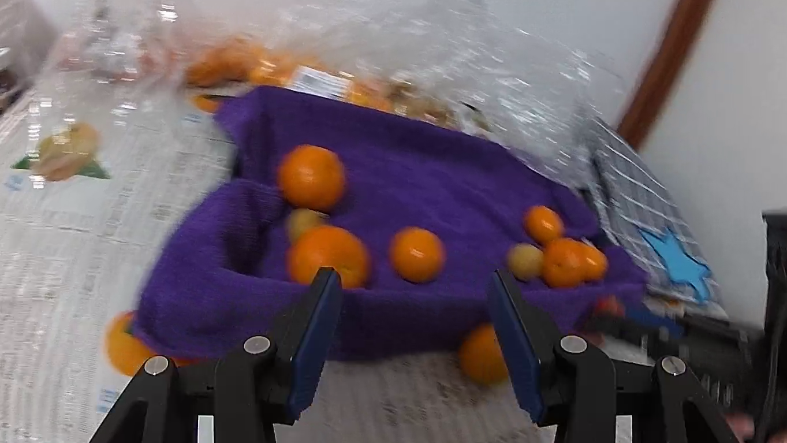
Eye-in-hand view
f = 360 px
Operator: Which side of the image is free of the purple towel at <216, 289>, right or left?
Robot: right
Operator: If this photo were rotated 90 degrees clockwise, would the pale round fruit at <524, 260> end up nearer the bottom or top?
Robot: bottom
